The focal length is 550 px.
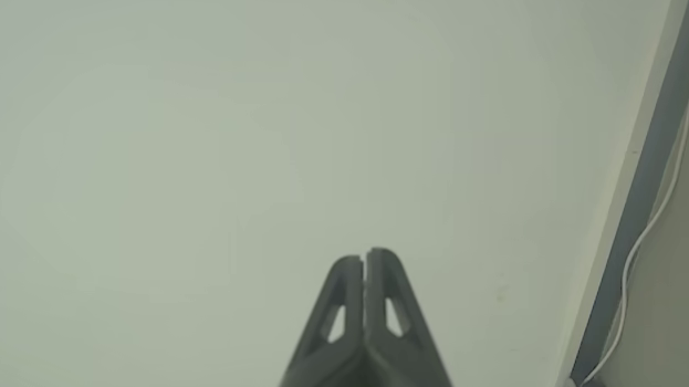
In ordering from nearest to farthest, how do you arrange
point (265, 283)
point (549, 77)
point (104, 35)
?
point (104, 35), point (549, 77), point (265, 283)

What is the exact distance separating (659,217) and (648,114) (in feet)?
0.54

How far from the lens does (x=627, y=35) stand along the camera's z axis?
0.71m

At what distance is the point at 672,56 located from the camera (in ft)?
2.36

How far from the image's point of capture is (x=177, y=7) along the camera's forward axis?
2.117 feet

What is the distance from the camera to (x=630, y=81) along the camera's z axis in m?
0.74

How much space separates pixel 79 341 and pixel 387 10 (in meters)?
0.69

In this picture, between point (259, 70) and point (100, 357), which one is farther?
point (100, 357)

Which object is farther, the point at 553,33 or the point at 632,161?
the point at 632,161

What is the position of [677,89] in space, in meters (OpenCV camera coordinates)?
(0.456, -0.144, 0.739)

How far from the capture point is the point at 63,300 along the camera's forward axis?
82.6cm

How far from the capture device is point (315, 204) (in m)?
0.79

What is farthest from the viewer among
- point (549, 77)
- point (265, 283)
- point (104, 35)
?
point (265, 283)

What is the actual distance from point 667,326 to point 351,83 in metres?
0.59

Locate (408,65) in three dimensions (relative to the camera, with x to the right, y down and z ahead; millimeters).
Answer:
(81, -164, 704)

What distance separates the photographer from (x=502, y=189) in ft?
2.64

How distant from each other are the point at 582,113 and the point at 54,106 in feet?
2.27

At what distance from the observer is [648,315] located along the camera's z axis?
0.83 meters

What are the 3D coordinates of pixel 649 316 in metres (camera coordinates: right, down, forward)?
(0.477, 0.193, 0.832)

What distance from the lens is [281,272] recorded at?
0.84 meters

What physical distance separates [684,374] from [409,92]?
55.9cm

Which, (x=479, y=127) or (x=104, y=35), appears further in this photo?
(x=479, y=127)

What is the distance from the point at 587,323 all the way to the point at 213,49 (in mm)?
755
